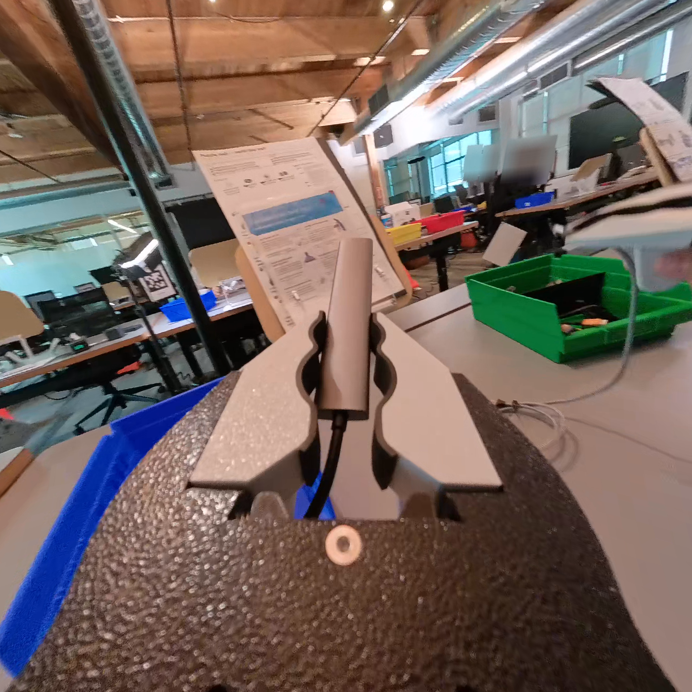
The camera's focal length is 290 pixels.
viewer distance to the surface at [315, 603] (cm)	4.3
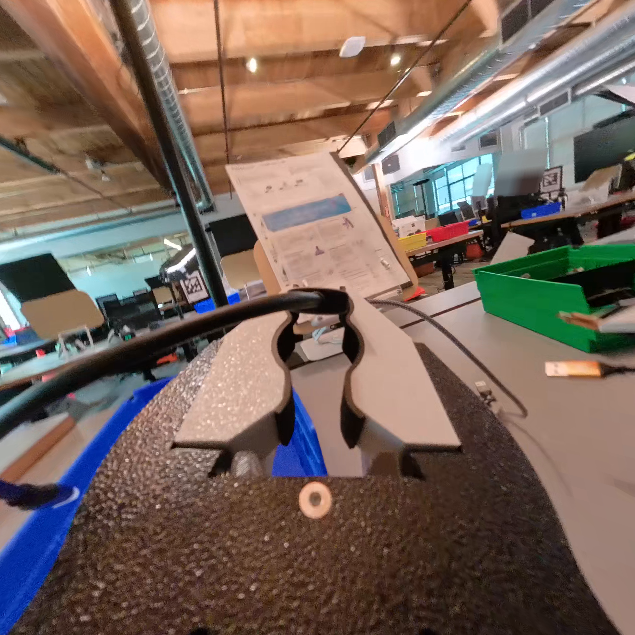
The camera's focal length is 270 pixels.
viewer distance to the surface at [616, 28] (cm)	375.6
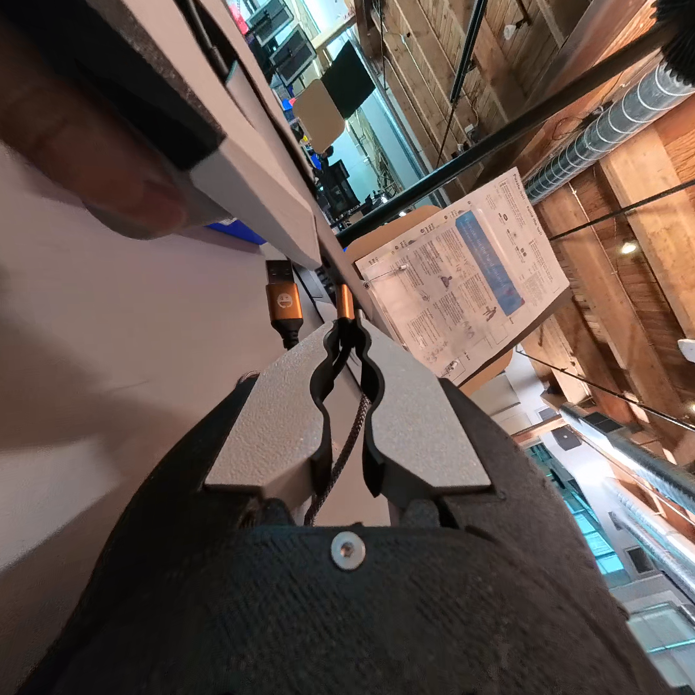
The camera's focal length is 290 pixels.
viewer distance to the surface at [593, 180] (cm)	340.0
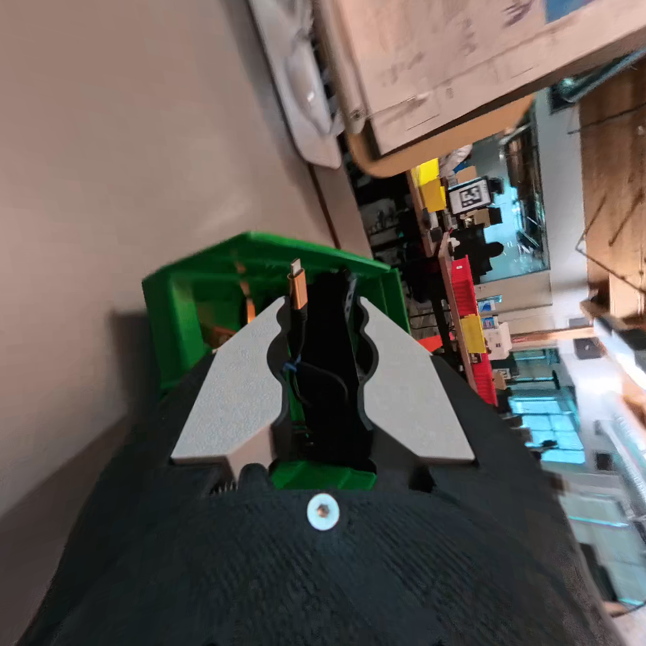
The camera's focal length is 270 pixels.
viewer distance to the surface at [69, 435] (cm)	14.1
